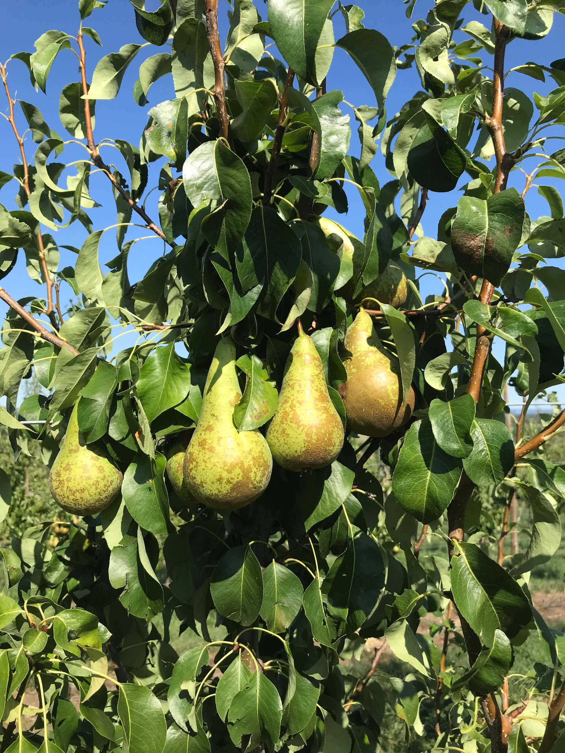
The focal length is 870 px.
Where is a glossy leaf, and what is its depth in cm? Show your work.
Position in the image: (425, 474)
Endpoints: (421, 421), (428, 522)
Size in pixels = sqrt((428 - 421)^2 + (522 - 421)^2) = 101 px
True size: about 7.1 cm
Distance = focal length * true size / size in pixels = 870 * 7.1 / 101 = 61.2 cm
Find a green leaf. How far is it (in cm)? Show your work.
Position in the image: (221, 191)
Endpoints: (208, 141), (234, 251)
Size in pixels = sqrt((234 - 208)^2 + (251 - 141)^2) = 113 px
True size: about 7.5 cm
Distance = focal length * true size / size in pixels = 870 * 7.5 / 113 = 57.7 cm
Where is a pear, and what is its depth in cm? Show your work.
Position in the image: (225, 446)
Endpoints: (220, 340), (229, 509)
Size in pixels = sqrt((229 - 220)^2 + (509 - 340)^2) = 169 px
True size: about 12.1 cm
Distance = focal length * true size / size in pixels = 870 * 12.1 / 169 = 62.3 cm
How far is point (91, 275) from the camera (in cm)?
87.2
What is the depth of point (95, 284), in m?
0.874
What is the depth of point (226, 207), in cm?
57.9
